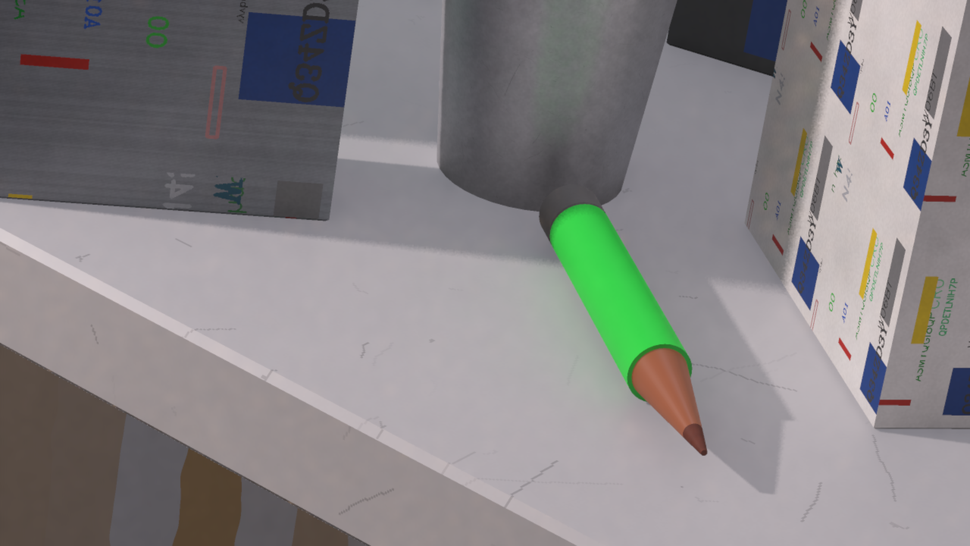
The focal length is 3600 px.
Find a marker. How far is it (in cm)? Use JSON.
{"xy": [622, 308], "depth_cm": 82.4}
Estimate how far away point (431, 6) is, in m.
1.001
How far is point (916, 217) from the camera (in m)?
0.795
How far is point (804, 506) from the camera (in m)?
0.783
